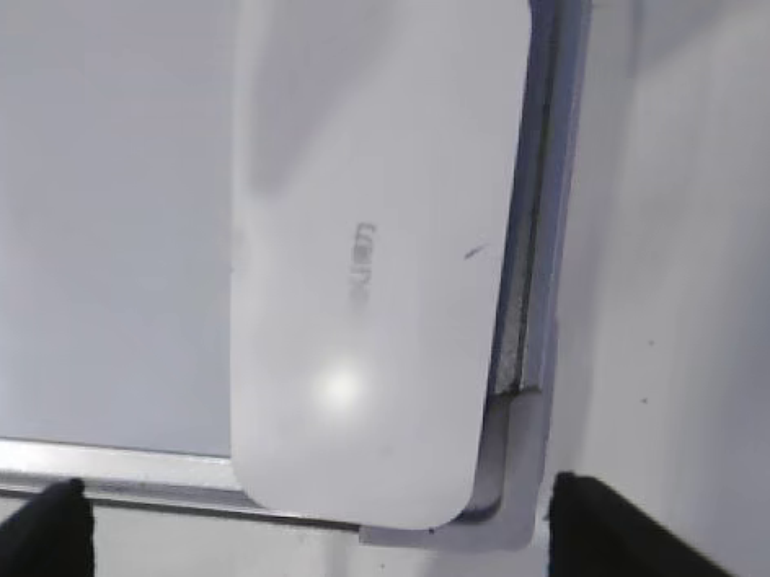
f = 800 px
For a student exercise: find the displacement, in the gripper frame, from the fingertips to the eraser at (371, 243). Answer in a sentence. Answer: In the end effector's own frame, reaching the eraser at (371, 243) takes a move of 1.3cm to the right, 2.5cm up and 6.9cm forward.
